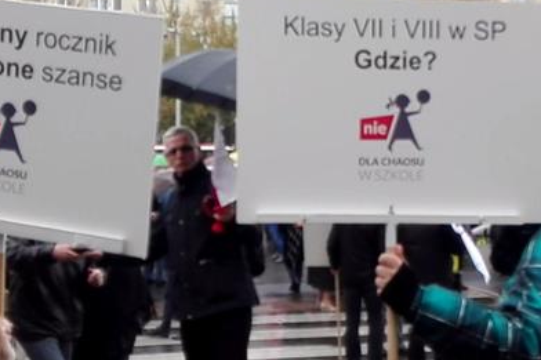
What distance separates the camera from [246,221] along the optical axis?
11.1 ft

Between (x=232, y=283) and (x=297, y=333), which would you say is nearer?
(x=232, y=283)

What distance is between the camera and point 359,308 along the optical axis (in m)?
9.31

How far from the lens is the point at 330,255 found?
9.53m

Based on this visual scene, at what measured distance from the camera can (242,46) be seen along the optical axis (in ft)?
10.9

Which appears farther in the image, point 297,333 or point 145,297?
point 297,333

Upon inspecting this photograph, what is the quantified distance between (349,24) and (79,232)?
3.17 feet

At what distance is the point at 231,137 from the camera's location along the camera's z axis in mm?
31174

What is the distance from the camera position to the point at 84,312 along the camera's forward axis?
21.1 ft

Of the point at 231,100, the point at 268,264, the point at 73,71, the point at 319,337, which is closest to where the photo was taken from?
the point at 73,71

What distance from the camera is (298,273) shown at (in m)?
15.3

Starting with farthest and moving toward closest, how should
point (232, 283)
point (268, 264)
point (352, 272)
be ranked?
point (268, 264) > point (352, 272) > point (232, 283)

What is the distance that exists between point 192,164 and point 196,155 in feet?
0.22

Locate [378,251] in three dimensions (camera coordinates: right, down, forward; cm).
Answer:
(83, 55, 913)

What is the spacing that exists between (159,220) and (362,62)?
3052mm

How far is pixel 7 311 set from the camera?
6.40 m

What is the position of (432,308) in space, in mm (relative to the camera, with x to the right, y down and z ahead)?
(366, 289, 2683)

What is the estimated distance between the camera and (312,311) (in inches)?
536

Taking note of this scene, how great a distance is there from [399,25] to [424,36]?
0.27 feet

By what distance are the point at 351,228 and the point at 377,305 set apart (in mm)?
629

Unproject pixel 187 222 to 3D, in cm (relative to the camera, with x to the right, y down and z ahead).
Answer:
(-42, 21, 597)

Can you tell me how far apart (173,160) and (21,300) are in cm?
107

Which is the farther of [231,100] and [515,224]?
[231,100]
